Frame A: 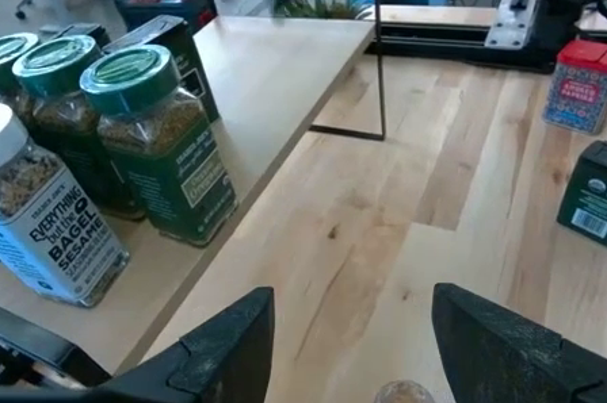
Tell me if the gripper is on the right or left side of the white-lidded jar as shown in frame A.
right
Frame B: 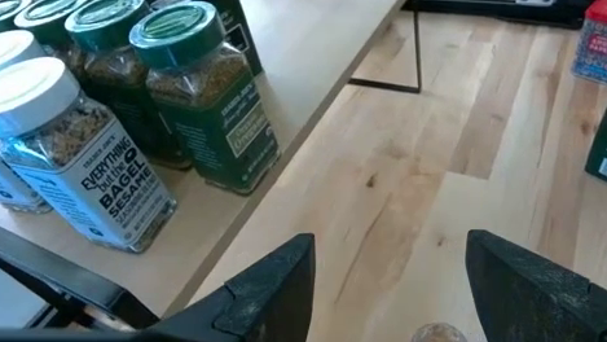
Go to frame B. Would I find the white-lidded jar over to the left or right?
left
